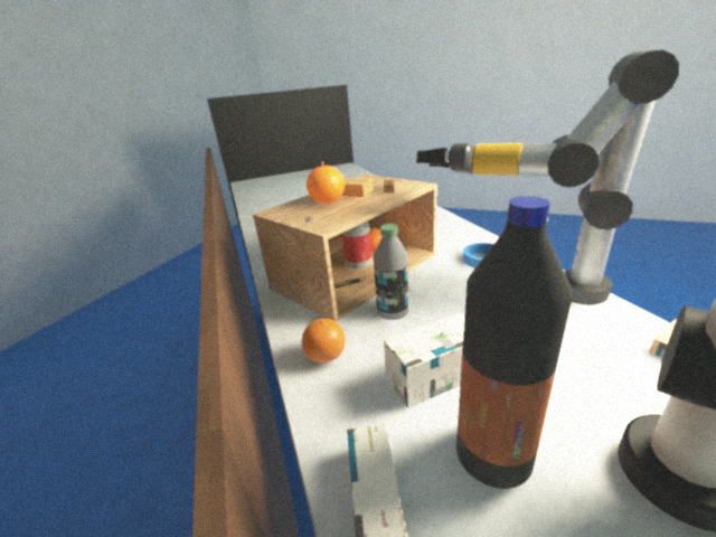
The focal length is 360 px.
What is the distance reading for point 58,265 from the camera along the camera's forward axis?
85.04 inches

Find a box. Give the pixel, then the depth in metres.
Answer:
[425,360], 0.478 metres

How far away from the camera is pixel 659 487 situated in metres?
0.357

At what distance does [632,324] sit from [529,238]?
1.575ft

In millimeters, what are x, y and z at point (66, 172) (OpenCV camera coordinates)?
(-1716, -563, 2138)

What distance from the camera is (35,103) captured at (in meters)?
1.965

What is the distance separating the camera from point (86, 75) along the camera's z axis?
2.171 metres

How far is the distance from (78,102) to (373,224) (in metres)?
2.219

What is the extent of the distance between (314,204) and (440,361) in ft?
1.433

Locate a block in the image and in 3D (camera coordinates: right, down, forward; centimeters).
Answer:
(357, 187), at (-0.1, -17.5, 78.3)

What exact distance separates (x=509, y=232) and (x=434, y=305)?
43.1cm

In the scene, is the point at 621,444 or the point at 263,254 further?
the point at 263,254

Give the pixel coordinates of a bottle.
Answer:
[391, 275]

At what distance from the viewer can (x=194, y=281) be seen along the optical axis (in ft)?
8.178

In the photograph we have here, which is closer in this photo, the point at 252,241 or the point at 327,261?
the point at 327,261

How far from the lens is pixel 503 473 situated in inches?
15.17

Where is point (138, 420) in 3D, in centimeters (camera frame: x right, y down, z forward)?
(-88.6, 61.1, 146.4)

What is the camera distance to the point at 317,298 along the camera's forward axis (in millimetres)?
702

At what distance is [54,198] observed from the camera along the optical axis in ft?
6.883

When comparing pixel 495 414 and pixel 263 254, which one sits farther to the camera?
pixel 263 254
